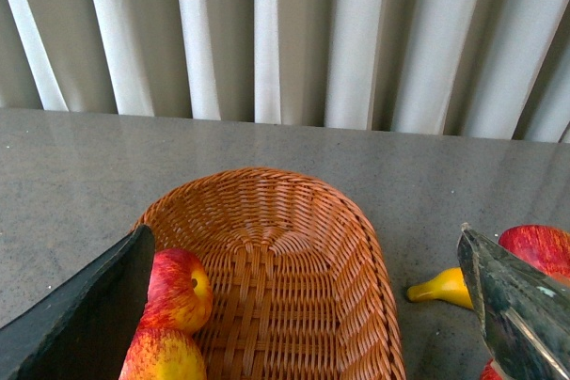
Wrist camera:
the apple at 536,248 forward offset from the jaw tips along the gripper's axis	0.183 m
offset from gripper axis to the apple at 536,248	right by 0.244 m / down by 0.178 m
